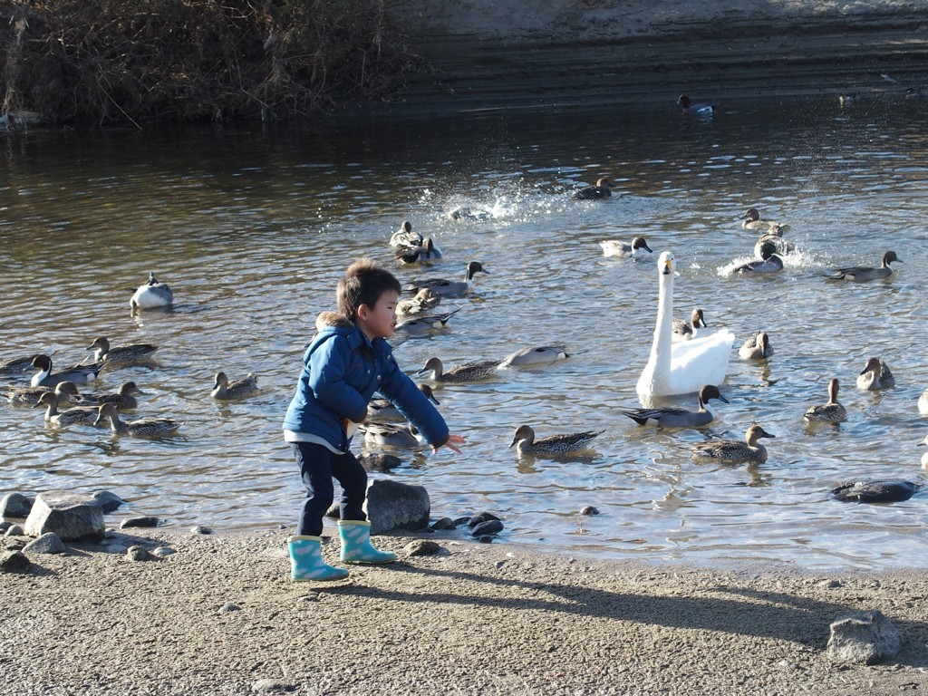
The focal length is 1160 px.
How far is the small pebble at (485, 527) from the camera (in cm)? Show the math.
Opposite edges: (471, 530), (503, 526)
Actual size ≈ 20.8 cm
Size in pixels = sqrt((503 - 471)^2 + (530 - 526)^2) = 32 px
Depth = focal length * actual size / size in pixels = 1160 * 20.8 / 32 = 754.0 cm
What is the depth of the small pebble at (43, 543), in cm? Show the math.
Opposite edges: (21, 550), (65, 549)
Actual size ≈ 26.6 cm
Size in pixels = sqrt((65 - 21)^2 + (550 - 549)^2) = 44 px
Depth = focal length * actual size / size in pixels = 1160 * 26.6 / 44 = 701.3 cm
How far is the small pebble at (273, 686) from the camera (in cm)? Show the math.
Opposite edges: (251, 688), (295, 686)
Actual size ≈ 19.2 cm
Size in pixels = sqrt((295 - 251)^2 + (688 - 686)^2) = 44 px
Depth = focal length * actual size / size in pixels = 1160 * 19.2 / 44 = 506.2 cm
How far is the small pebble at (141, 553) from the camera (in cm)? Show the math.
Opposite edges: (125, 556), (154, 557)
Actual size ≈ 17.6 cm
Size in pixels = sqrt((154 - 125)^2 + (557 - 556)^2) = 29 px
Depth = focal length * actual size / size in pixels = 1160 * 17.6 / 29 = 704.0 cm
